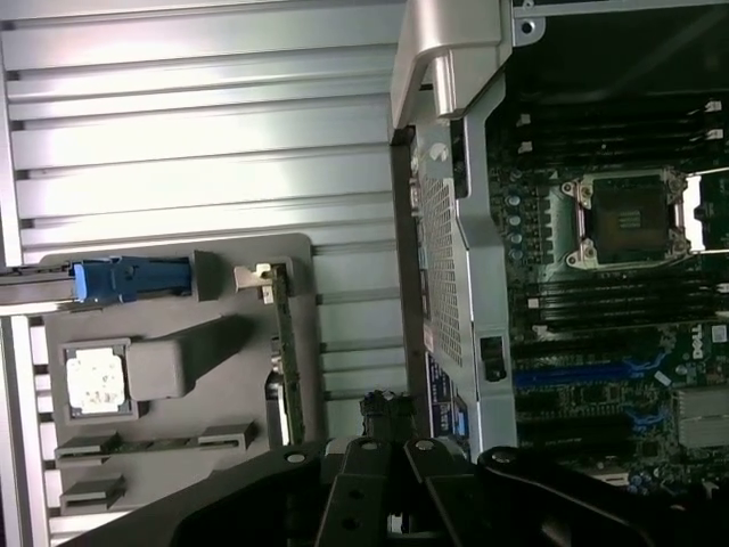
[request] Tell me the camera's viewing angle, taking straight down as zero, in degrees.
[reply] 1
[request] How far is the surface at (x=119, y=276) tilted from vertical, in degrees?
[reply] 7
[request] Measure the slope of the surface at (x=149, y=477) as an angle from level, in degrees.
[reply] 0
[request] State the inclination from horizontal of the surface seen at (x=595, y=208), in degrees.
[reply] 1
